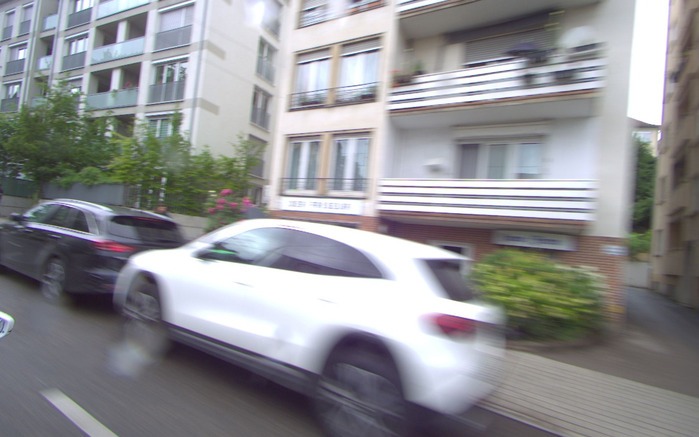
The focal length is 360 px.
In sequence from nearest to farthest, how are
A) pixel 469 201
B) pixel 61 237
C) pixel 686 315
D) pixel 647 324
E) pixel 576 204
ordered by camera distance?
pixel 61 237 → pixel 576 204 → pixel 469 201 → pixel 647 324 → pixel 686 315

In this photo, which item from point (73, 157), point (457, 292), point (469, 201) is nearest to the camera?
point (457, 292)

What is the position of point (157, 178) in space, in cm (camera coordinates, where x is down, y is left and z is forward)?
(-203, 825, 1533)

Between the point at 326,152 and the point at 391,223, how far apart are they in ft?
9.65

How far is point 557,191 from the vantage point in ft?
25.9

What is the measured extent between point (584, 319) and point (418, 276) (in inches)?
211

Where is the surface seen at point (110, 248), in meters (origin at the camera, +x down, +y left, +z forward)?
(0.25, 3.16, 4.72)

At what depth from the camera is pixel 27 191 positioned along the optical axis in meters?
18.8

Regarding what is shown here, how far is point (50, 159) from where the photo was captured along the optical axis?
53.9 ft

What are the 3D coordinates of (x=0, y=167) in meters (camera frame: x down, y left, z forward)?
(-2.84, 17.14, 17.55)

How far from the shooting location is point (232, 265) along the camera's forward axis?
3.43 metres

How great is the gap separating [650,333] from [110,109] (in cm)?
2609

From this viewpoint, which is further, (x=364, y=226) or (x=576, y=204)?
(x=364, y=226)

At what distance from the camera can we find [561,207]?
25.7 feet

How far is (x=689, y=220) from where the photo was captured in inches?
581

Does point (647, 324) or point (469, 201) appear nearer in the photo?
point (469, 201)

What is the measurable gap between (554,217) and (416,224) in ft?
12.2

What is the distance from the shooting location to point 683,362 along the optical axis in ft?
20.7

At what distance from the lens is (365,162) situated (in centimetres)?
1084

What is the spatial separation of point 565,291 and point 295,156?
8937mm

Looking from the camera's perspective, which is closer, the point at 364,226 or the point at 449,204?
the point at 449,204

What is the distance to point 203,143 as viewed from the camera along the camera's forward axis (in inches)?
706

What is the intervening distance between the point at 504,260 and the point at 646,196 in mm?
46221
